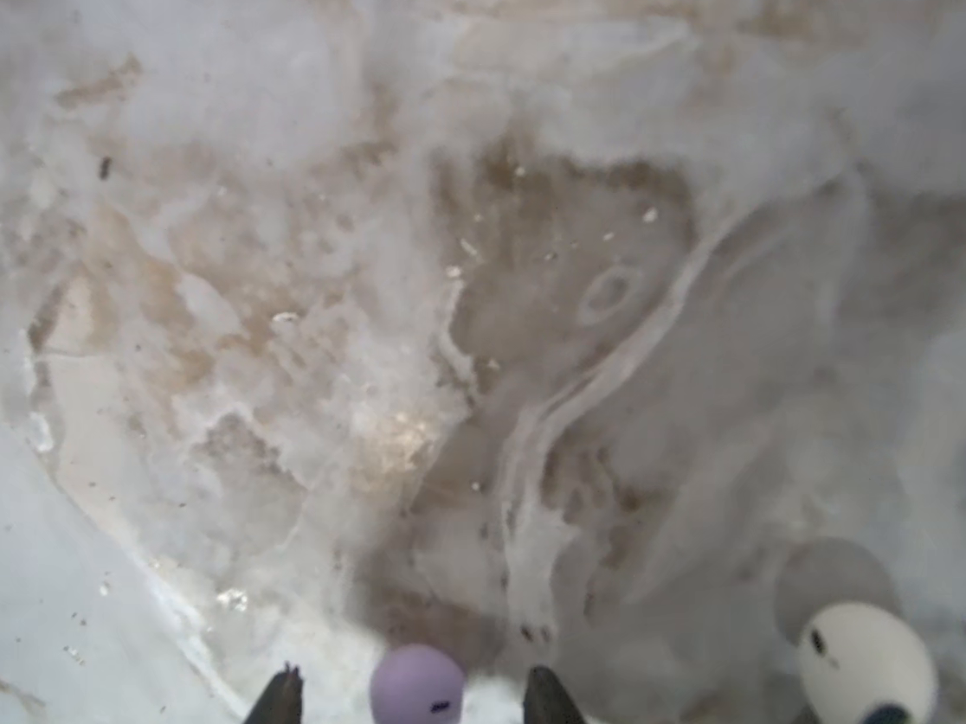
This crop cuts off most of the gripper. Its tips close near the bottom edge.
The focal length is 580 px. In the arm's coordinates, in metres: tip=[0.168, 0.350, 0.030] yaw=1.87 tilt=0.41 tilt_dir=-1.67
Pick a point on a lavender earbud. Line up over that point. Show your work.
Lavender earbud: pixel (434, 691)
Spot straight below the gripper: (407, 703)
Offset right in the image ≈ 0.004 m
Offset up in the image ≈ 0.004 m
Image right, in the arm's axes = (cos(yaw), sin(yaw)) = (cos(1.87), sin(1.87)) = (-0.295, 0.956)
Image up, in the arm's axes = (-sin(yaw), cos(yaw)) = (-0.956, -0.295)
Move = offset right × image right + offset up × image up = 0.004 × (-0.295, 0.956) + 0.004 × (-0.956, -0.295) = (-0.005, 0.003) m
Goal = tip + move = (0.168, 0.350) + (-0.005, 0.003) = (0.163, 0.353) m
Distance to move = √((-0.005)² + 0.003²) = 0.006 m
Already lined up (within 0.02 m)? 0.006 < 0.02, so yes
